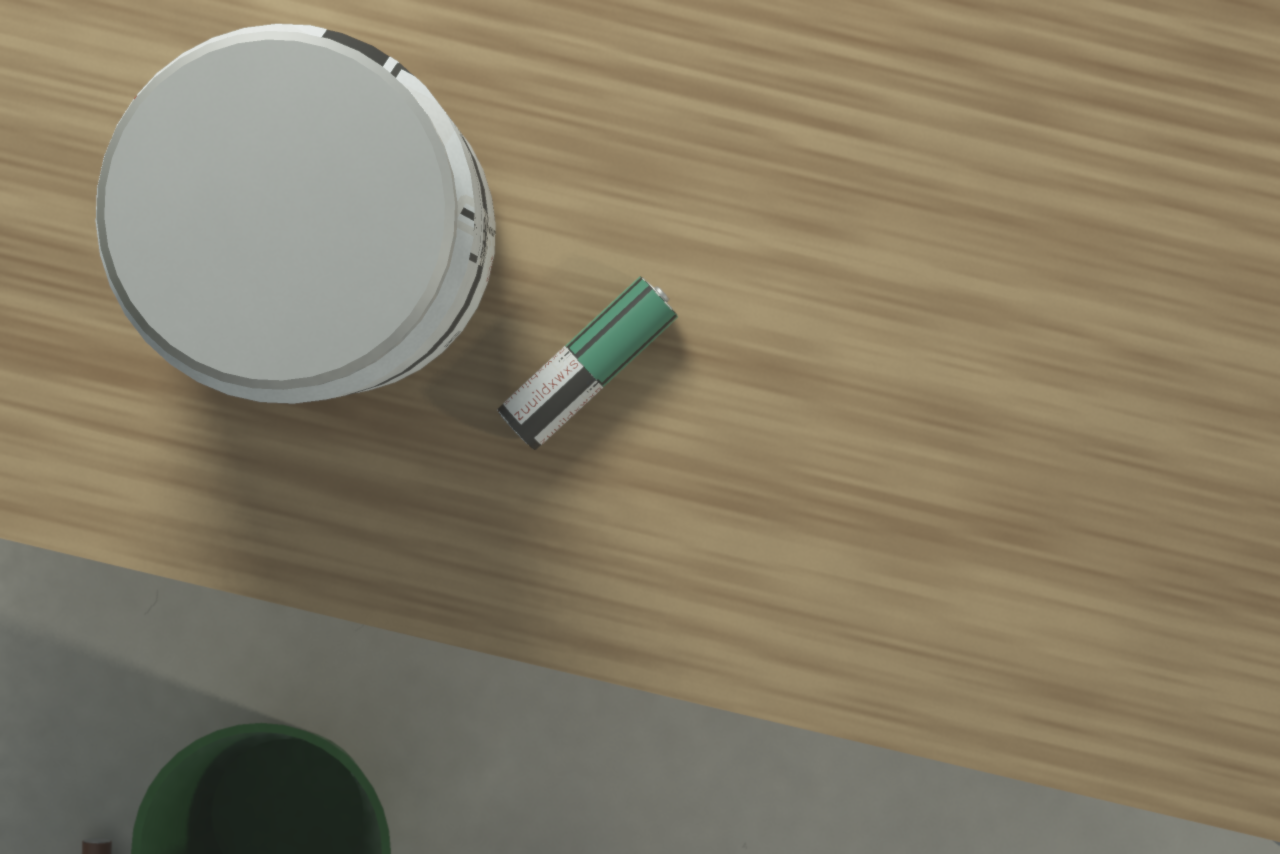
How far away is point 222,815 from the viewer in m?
1.080

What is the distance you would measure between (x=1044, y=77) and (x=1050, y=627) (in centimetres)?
14.0

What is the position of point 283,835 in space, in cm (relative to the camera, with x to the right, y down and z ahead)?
(-12.7, 14.6, 108.0)

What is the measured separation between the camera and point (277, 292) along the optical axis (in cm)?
63.5

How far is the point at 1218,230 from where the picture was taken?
0.773m

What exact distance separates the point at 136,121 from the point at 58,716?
490 mm

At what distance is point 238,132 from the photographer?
634mm

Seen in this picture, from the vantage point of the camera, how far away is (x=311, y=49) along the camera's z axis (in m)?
0.633

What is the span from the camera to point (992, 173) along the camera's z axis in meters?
0.772

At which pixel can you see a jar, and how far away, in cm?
(293,216), 63.4 cm

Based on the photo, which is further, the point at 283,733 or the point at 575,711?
the point at 575,711

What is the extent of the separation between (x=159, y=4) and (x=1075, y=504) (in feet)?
0.873

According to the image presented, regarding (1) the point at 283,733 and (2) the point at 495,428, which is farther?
(1) the point at 283,733

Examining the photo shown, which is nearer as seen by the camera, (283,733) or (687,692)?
(687,692)

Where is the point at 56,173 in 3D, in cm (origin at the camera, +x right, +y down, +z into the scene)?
(-14.8, -6.5, 77.0)

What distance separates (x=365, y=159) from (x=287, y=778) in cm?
48.6

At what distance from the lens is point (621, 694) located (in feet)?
3.555

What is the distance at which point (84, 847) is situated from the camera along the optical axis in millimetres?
1075
